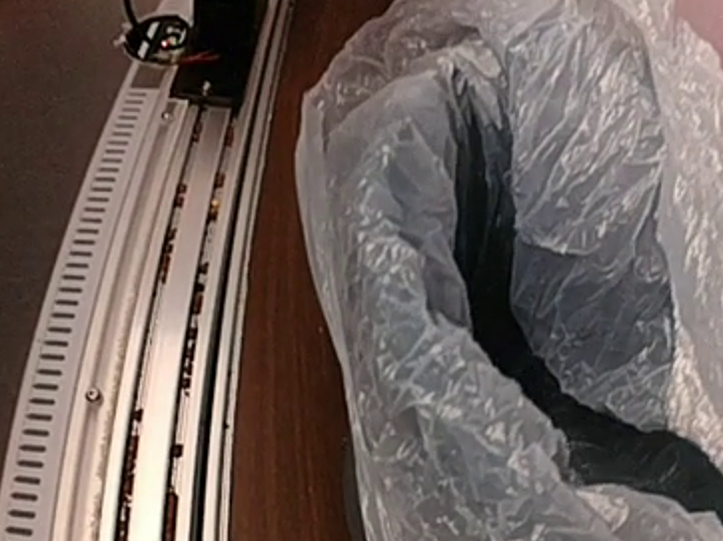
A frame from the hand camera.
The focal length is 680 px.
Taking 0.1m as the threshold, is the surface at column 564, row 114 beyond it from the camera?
yep
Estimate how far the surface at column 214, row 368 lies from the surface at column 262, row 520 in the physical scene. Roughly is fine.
0.11m
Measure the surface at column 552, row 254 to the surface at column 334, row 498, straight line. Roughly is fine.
0.24m
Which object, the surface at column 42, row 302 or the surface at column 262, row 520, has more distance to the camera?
the surface at column 42, row 302
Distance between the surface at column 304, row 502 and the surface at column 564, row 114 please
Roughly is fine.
0.29m
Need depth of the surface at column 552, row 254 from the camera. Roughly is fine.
0.24m
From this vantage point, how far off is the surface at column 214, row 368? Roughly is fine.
0.45m
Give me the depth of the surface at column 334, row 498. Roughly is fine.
0.41m
